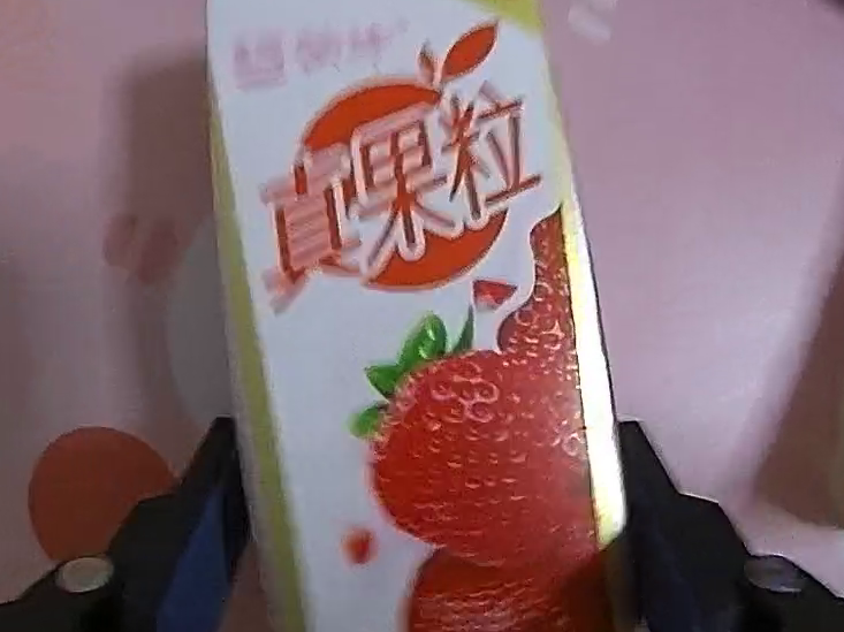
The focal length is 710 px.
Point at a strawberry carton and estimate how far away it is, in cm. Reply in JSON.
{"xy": [425, 401], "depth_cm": 10.2}
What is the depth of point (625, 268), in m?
0.155
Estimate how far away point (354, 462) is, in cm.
10.0
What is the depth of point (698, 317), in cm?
15.4
